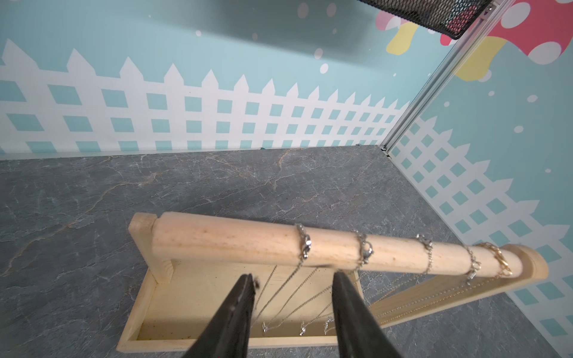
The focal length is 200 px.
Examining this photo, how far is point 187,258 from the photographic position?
0.270 ft

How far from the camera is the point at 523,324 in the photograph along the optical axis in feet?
1.36

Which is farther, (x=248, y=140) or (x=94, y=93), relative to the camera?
(x=248, y=140)

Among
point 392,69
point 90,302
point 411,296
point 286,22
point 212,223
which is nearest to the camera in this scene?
point 212,223

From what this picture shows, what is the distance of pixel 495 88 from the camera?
0.51 m

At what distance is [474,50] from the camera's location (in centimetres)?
53.6

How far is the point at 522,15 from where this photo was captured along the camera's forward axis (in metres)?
0.46

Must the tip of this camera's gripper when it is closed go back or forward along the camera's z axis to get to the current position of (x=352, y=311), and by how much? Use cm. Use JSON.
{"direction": "back", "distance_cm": 2.5}

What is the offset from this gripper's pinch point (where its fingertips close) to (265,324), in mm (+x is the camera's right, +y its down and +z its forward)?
(-33, 144, 180)

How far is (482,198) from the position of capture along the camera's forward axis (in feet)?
1.77

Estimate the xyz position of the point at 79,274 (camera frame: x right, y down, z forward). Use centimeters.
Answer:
(-26.2, 11.8, 24.9)

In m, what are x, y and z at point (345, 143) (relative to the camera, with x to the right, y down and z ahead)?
(0.195, -0.097, 0.692)

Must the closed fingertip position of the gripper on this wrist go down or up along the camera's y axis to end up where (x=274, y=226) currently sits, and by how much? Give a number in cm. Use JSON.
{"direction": "up", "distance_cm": 2.7}

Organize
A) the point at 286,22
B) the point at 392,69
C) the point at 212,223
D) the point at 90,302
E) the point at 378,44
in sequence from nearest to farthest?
1. the point at 212,223
2. the point at 90,302
3. the point at 286,22
4. the point at 378,44
5. the point at 392,69

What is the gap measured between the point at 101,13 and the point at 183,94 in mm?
136

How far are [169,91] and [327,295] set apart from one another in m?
0.43

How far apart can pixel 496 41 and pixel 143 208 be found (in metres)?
0.86

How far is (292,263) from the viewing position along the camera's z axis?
0.09 meters

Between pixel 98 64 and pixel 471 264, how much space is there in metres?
0.48

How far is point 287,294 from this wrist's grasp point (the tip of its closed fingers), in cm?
24.6

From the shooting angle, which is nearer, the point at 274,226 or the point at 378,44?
the point at 274,226

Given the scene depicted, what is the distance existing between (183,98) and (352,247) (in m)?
0.40

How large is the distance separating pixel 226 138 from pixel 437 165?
2.101ft

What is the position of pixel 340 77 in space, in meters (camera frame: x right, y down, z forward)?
(0.126, -0.220, 0.487)

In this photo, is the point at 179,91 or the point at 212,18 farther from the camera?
the point at 179,91

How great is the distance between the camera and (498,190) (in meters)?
0.51

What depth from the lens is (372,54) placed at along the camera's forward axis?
0.48 metres
